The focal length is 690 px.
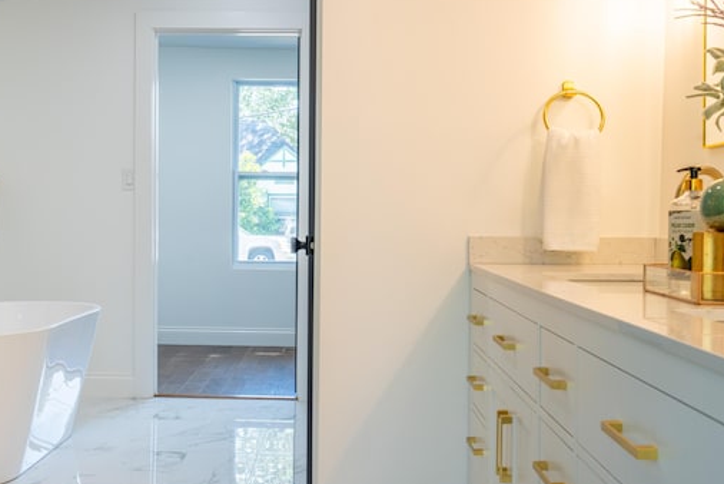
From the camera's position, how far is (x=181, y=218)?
5254 millimetres

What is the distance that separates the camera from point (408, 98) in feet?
6.55

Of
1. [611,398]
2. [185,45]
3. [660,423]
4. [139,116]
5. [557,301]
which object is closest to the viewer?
[660,423]

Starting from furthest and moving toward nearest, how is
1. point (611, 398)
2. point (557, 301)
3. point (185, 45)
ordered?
point (185, 45) → point (557, 301) → point (611, 398)

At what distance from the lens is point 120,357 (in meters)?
3.68

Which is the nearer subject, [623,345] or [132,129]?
[623,345]

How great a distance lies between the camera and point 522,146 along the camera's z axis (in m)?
2.03

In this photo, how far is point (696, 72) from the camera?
1864 millimetres

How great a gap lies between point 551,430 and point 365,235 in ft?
2.89

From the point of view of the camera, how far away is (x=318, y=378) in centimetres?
203

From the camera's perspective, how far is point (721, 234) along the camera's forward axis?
1.22 metres

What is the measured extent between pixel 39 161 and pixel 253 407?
179 cm

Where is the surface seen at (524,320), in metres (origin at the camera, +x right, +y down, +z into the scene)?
(0.34, 0.16, 1.44)

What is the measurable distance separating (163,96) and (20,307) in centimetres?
242

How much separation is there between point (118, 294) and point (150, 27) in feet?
4.81

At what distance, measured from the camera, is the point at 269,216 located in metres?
5.35

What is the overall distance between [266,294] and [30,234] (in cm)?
197

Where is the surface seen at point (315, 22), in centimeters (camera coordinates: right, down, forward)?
(-14, -67, 209)

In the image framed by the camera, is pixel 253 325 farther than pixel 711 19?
Yes

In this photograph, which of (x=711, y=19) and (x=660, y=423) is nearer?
(x=660, y=423)

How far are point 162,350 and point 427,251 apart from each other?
360 cm

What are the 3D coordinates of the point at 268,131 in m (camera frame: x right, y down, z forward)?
(-0.73, -0.87, 5.32)

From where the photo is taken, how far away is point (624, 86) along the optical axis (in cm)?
205
